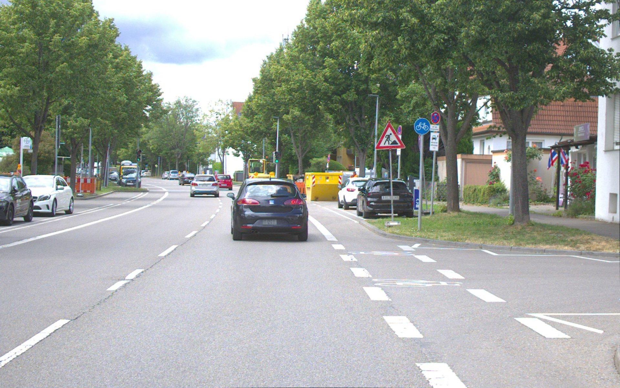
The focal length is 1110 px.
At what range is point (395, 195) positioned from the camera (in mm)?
38365

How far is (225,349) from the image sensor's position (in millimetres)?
9721

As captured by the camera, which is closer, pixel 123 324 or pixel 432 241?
pixel 123 324

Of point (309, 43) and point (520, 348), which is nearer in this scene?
point (520, 348)

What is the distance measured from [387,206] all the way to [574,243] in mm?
14648

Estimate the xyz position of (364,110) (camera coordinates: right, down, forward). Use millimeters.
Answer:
(3314, -4646, 65365)

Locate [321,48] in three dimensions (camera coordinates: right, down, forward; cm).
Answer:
(81, -842, 6610)

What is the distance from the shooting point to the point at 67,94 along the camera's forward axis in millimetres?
50966

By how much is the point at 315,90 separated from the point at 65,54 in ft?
62.0

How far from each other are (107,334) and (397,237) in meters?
17.3

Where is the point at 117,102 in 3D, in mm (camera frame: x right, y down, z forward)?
(-8741, -3983, 50715)

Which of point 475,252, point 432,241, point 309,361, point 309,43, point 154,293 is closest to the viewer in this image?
point 309,361

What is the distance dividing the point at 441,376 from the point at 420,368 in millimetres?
400

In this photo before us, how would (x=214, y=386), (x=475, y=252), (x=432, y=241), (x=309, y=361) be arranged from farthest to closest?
(x=432, y=241) → (x=475, y=252) → (x=309, y=361) → (x=214, y=386)

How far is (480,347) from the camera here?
9.97 m

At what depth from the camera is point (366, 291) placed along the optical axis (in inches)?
580

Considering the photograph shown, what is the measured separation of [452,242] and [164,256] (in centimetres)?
747

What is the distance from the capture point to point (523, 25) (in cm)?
2446

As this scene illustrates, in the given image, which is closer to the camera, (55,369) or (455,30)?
(55,369)

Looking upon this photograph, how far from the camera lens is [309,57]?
208 ft

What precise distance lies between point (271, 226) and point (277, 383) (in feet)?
53.0

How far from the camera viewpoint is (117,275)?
16.4 m

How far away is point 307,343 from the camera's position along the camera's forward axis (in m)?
10.1
